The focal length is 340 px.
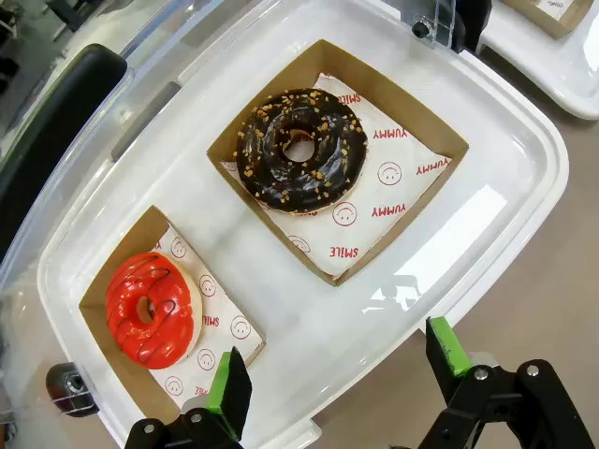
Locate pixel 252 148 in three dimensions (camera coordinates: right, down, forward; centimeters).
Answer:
(-3.3, -5.7, 23.2)

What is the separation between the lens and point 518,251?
0.194 meters

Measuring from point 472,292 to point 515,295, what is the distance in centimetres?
5.0

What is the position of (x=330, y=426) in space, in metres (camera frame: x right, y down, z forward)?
(0.025, 0.151, 0.230)

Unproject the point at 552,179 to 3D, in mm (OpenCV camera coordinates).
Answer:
(186, -37, 198)

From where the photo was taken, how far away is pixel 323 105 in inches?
8.94

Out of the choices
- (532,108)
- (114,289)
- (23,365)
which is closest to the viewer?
(532,108)

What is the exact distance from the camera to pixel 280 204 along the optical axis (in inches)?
9.02

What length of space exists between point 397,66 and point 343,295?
18.6cm

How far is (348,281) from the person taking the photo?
0.236 m

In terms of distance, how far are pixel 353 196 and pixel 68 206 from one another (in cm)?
28.6

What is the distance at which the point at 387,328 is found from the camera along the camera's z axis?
22.1 cm

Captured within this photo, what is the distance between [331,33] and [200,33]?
0.405 feet

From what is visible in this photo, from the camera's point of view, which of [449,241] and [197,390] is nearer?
[449,241]

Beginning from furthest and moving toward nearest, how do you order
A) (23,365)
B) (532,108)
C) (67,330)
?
1. (23,365)
2. (67,330)
3. (532,108)

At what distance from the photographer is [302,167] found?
8.89 inches

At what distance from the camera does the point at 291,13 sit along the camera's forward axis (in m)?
0.279

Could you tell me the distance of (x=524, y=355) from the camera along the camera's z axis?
0.203 metres

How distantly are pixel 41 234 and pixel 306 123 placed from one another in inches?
12.45

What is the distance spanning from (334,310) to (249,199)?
100mm

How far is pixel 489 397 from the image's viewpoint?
0.235ft

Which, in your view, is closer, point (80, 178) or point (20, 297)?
point (80, 178)

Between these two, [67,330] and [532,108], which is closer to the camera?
[532,108]
